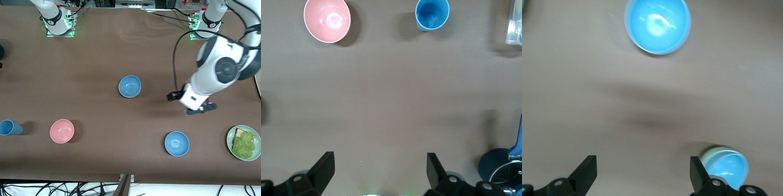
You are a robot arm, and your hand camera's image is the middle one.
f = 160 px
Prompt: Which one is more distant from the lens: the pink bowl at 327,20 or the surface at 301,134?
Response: the surface at 301,134

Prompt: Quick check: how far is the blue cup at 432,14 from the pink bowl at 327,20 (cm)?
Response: approximately 32.7 centimetres

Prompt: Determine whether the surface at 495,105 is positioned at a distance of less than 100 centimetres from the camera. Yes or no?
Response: yes

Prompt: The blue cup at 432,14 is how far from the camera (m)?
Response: approximately 0.474 metres

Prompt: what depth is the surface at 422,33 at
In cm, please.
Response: approximately 49.9 centimetres

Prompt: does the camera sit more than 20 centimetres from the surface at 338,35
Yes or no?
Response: yes

